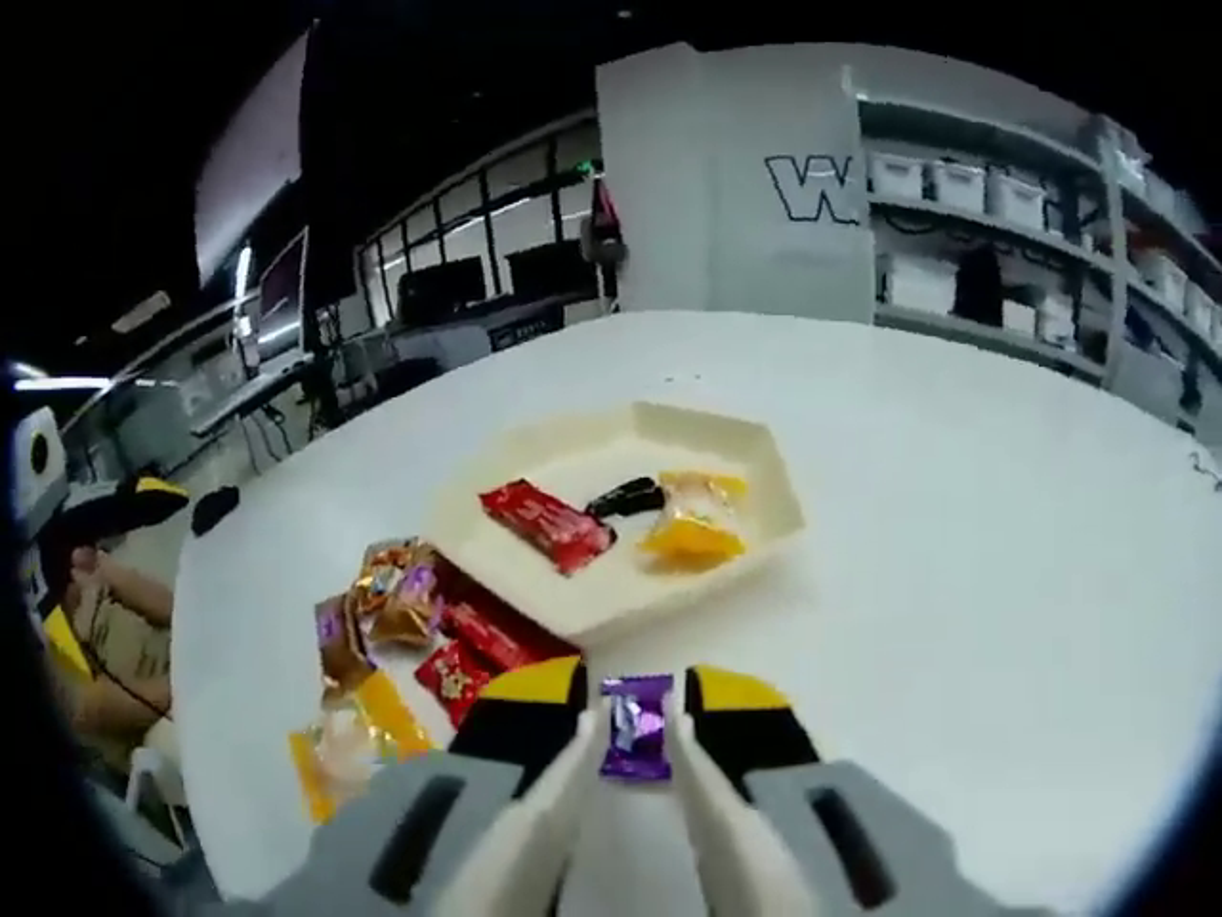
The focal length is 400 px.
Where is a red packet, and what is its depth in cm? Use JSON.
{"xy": [566, 533], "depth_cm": 20.9}
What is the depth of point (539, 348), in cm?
76.2
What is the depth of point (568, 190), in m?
2.835
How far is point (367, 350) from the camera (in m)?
3.915
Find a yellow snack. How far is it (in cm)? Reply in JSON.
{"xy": [694, 535], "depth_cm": 19.3}
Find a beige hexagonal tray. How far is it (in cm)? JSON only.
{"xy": [575, 457], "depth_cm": 30.9}
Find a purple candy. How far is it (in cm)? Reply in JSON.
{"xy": [634, 759], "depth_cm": 10.3}
